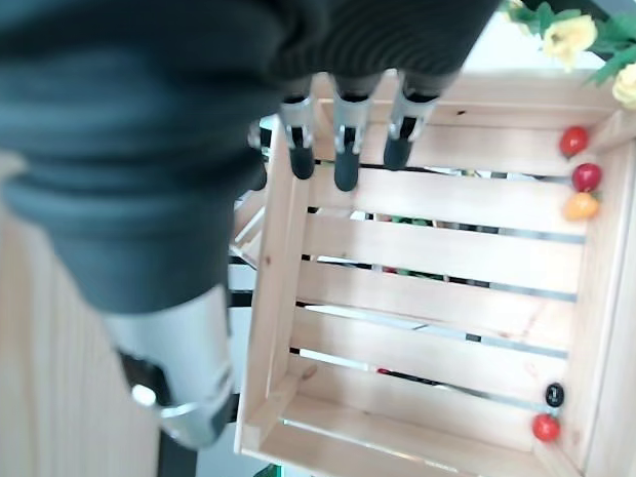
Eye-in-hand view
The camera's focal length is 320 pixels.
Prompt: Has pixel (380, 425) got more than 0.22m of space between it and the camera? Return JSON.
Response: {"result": true}

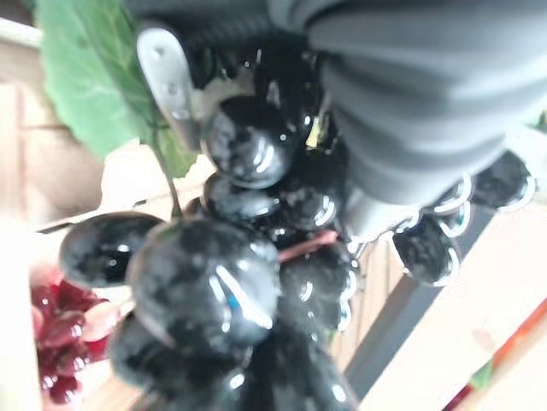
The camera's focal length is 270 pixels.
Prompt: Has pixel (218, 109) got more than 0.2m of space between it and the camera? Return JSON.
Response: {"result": false}

